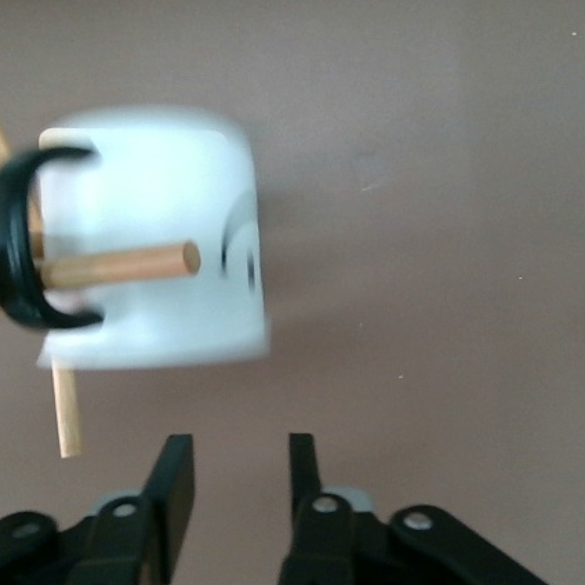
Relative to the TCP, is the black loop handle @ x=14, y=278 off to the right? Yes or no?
no

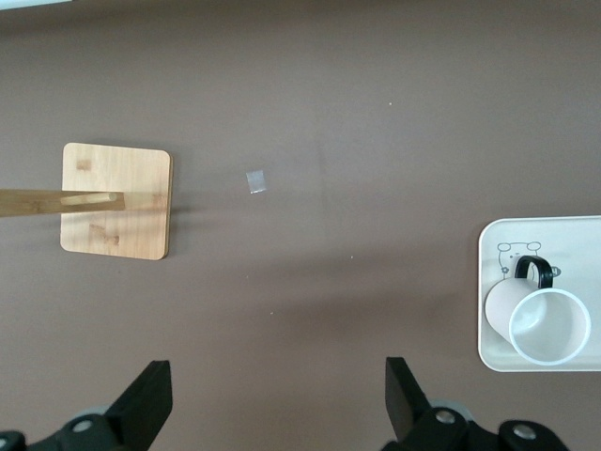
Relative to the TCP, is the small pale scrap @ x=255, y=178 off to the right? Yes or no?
no

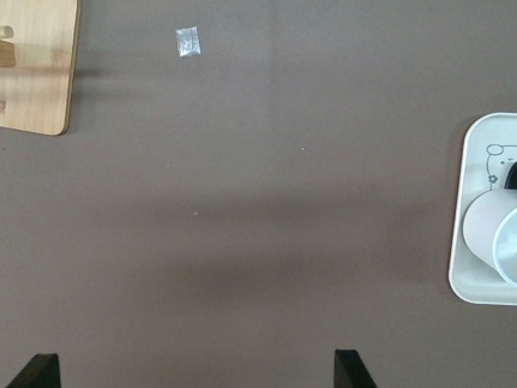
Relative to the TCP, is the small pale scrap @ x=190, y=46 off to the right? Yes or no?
no

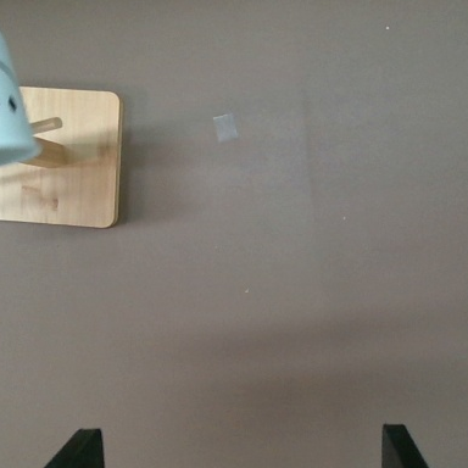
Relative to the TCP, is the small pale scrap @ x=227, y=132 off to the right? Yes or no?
no

